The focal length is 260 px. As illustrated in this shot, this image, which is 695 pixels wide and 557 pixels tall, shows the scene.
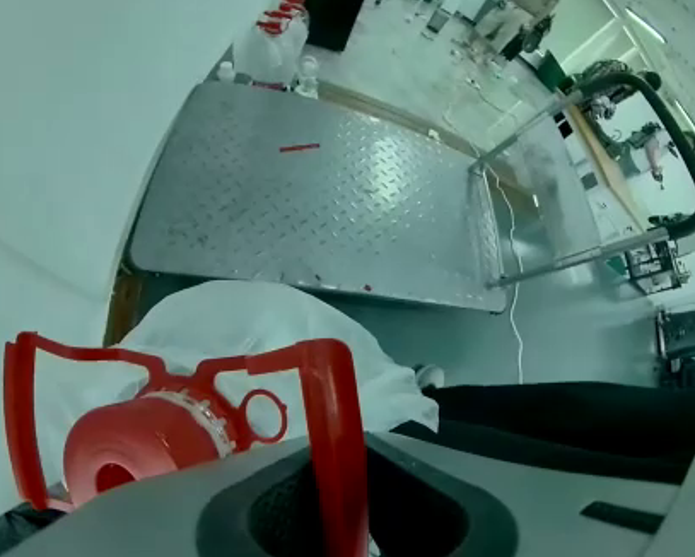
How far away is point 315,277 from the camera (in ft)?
1.955

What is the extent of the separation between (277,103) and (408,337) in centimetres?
85.5

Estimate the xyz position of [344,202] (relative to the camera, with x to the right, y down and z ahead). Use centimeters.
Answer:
(-0.9, -20.2, 67.9)

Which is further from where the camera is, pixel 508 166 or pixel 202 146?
pixel 508 166

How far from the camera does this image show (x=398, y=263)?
0.688 meters

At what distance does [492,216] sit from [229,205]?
865 mm

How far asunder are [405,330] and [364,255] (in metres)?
0.331

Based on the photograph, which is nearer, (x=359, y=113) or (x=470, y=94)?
(x=359, y=113)

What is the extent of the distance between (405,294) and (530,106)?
4252 mm

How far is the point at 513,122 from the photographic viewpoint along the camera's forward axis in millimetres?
2477

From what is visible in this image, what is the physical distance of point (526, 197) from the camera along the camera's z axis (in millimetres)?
1513

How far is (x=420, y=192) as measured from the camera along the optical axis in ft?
2.604

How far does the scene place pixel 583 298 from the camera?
1382 mm

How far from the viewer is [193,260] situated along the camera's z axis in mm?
510

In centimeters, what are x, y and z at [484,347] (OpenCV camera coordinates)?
(54.4, 26.5, 93.3)

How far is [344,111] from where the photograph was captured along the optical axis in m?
0.794

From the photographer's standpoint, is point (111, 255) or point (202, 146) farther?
point (202, 146)
